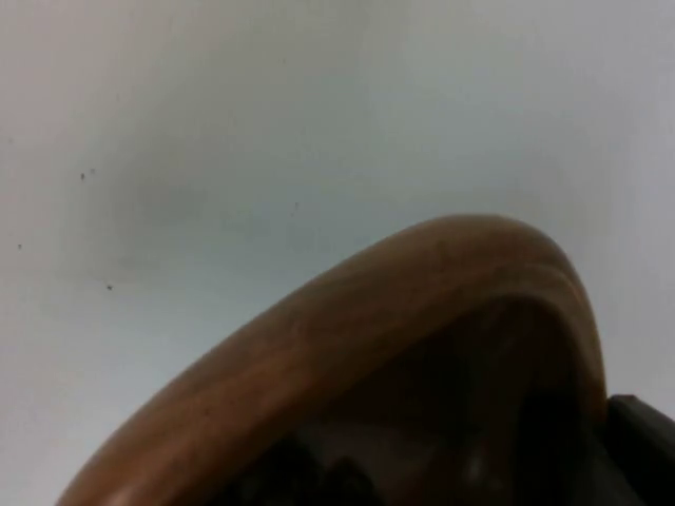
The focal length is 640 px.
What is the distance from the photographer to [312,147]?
0.668 feet

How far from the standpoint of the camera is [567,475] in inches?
3.51

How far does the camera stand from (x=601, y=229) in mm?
229

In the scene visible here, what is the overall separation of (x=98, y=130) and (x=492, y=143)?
0.125 metres

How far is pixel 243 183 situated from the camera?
0.199 meters

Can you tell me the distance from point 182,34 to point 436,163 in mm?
89

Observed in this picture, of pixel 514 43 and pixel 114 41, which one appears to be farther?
pixel 514 43

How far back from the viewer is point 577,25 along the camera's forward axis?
22.2 cm

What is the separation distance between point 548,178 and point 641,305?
5.9 centimetres

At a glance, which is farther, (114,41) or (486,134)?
(486,134)

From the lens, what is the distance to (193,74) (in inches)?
7.65

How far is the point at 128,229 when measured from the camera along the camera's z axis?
0.631 feet

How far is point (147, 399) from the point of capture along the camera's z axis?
0.196 metres

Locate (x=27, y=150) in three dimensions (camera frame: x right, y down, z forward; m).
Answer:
(-0.088, -0.035, 0.185)

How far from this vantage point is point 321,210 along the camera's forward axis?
0.674 feet

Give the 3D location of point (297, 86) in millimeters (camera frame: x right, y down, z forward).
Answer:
(-12, -58, 202)

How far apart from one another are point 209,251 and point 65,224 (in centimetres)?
4.1

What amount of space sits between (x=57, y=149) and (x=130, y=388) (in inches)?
2.89

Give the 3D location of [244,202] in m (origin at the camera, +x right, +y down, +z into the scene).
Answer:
(-0.029, -0.021, 0.200)
